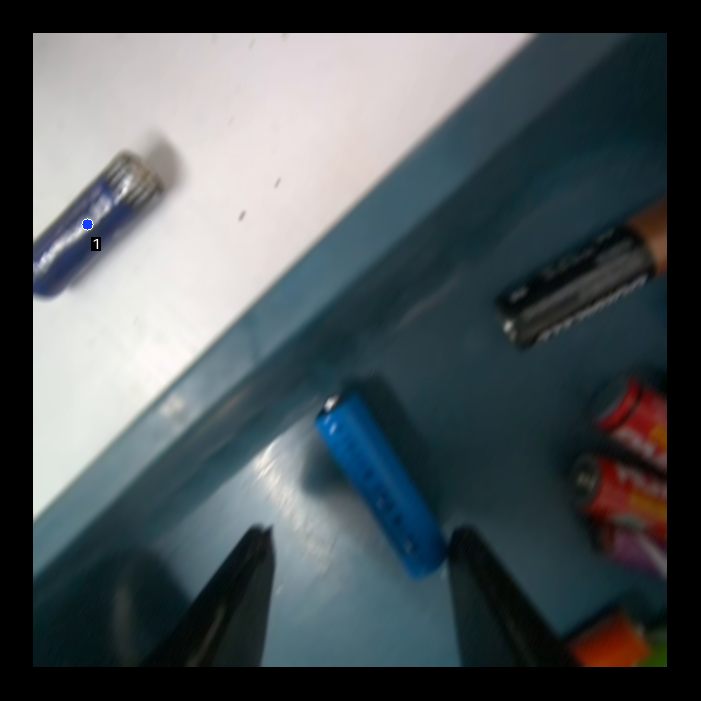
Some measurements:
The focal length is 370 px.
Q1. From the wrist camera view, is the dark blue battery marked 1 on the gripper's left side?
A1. Yep

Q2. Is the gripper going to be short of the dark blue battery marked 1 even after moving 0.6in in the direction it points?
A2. Yep

